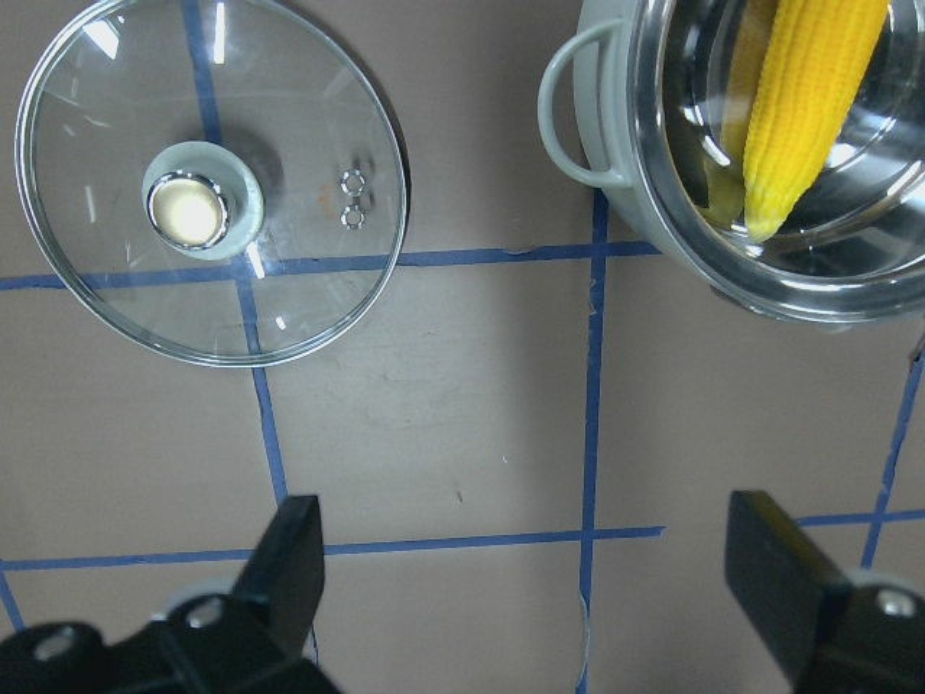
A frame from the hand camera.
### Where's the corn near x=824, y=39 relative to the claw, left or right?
Right, as far as I can tell.

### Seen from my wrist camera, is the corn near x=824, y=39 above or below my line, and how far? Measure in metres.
It's 0.150 m up.

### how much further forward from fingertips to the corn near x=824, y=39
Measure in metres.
About 0.212 m, forward only.

